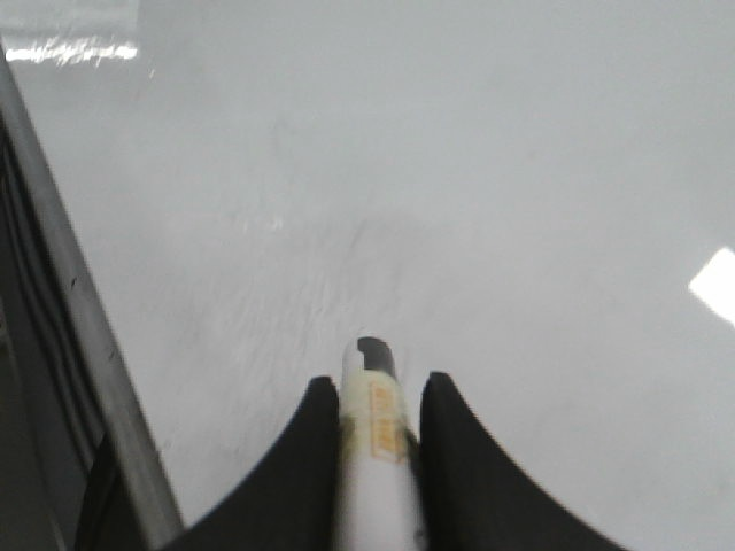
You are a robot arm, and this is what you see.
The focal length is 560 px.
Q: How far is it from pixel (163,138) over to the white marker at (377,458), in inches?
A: It's about 13.8 in.
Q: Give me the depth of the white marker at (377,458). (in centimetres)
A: Roughly 9.6 cm.
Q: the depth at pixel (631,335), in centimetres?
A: Maybe 25.6 cm.
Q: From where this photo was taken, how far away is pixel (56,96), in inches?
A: It's roughly 17.3 in from the lens.
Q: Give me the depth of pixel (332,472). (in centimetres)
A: Roughly 9.0 cm.
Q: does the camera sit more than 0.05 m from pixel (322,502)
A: Yes.
